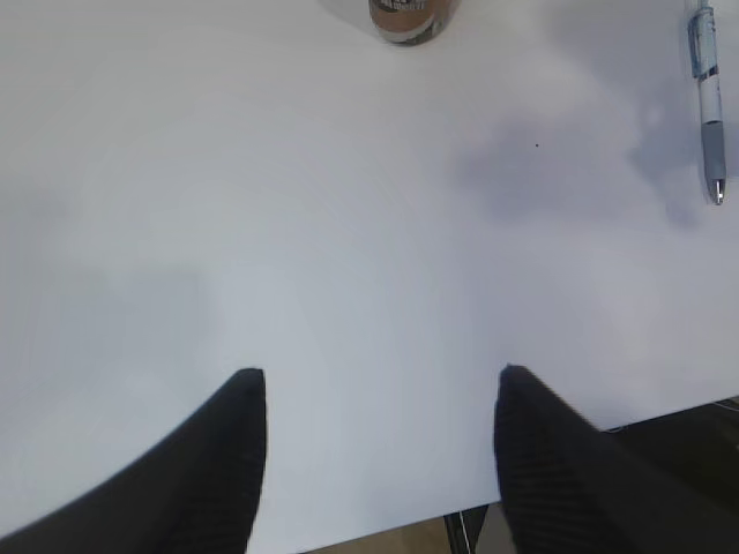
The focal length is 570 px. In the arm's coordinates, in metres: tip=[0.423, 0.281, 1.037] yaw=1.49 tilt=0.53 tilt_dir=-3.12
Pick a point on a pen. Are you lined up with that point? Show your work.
Pen: at (709, 104)
Going straight down, the gripper lands at: (398, 369)
Gap right in the image ≈ 0.206 m
Gap up in the image ≈ 0.178 m
Image right, in the arm's axes = (cos(yaw), sin(yaw)) = (cos(1.49), sin(1.49)) = (0.081, 0.997)
Image up, in the arm's axes = (-sin(yaw), cos(yaw)) = (-0.997, 0.081)
Move = gap right × image right + gap up × image up = 0.206 × (0.081, 0.997) + 0.178 × (-0.997, 0.081) = (-0.161, 0.220) m
New position = tip + move = (0.423, 0.281) + (-0.161, 0.220) = (0.262, 0.501) m
Length of the move = √((-0.161)² + 0.220²) = 0.273 m
Lined up (within 0.02 m)? 0.273 ≥ 0.02, so no
